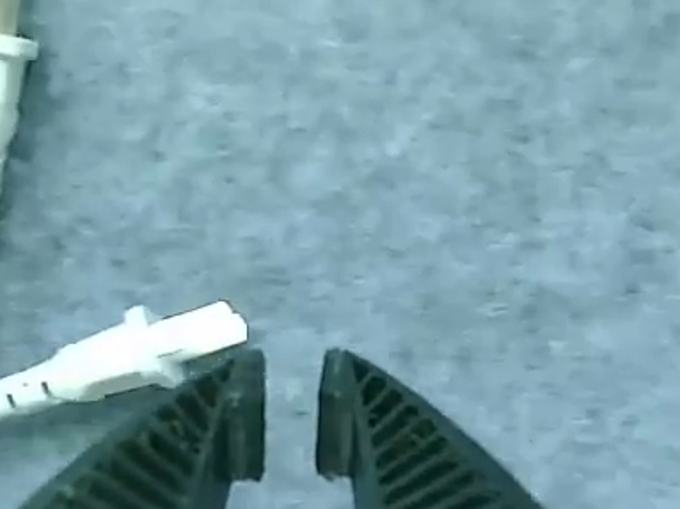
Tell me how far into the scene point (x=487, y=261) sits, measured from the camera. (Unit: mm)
Around 174 mm.

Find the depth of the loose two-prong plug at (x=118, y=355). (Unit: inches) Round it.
Around 6 in.

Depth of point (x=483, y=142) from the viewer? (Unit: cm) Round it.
Around 17 cm.

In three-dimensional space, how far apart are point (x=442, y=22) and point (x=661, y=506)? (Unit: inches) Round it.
Around 5 in.

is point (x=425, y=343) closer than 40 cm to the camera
Yes.

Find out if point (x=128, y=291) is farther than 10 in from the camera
No.

